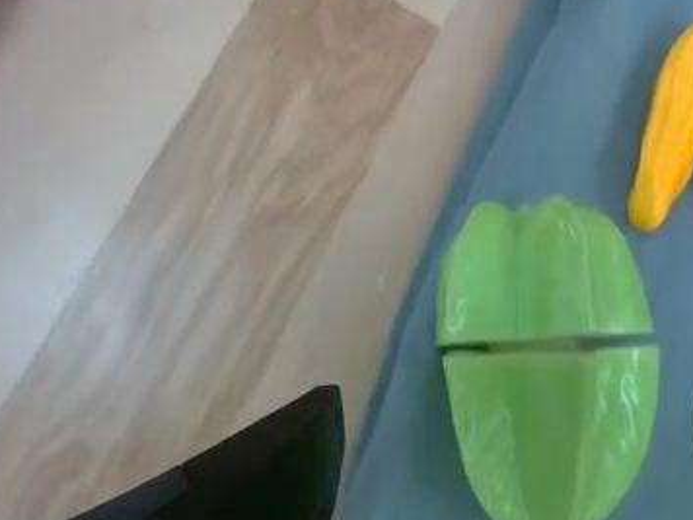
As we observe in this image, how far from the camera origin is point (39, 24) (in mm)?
170

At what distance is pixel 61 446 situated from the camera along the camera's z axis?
0.489 feet

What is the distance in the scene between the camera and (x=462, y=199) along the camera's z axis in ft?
0.527

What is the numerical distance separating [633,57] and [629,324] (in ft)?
0.288

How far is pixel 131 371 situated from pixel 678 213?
0.481 feet

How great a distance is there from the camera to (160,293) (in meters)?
0.158

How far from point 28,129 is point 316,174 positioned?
0.067 metres

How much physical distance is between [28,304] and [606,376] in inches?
5.08

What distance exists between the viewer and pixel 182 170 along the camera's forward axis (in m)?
0.164

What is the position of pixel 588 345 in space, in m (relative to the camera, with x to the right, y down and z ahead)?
(0.050, 0.018, 0.123)

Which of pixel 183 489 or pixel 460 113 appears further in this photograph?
pixel 460 113

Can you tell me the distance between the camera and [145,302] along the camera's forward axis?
0.515 ft

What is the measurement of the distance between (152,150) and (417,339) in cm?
7.9

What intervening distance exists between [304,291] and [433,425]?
0.149 feet

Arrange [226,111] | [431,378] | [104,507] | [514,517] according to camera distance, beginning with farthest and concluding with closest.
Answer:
[226,111] → [431,378] → [514,517] → [104,507]

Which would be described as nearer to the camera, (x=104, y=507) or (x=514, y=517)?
(x=104, y=507)

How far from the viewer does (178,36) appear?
0.564 feet

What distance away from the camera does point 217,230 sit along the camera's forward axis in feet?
0.530

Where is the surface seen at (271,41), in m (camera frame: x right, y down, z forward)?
(-0.018, -0.056, 0.173)

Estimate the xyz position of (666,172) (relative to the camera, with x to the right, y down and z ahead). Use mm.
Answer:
(84, -24, 156)

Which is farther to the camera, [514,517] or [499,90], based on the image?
[499,90]

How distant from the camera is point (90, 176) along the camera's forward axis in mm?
163

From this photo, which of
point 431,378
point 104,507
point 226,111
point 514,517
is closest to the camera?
point 104,507
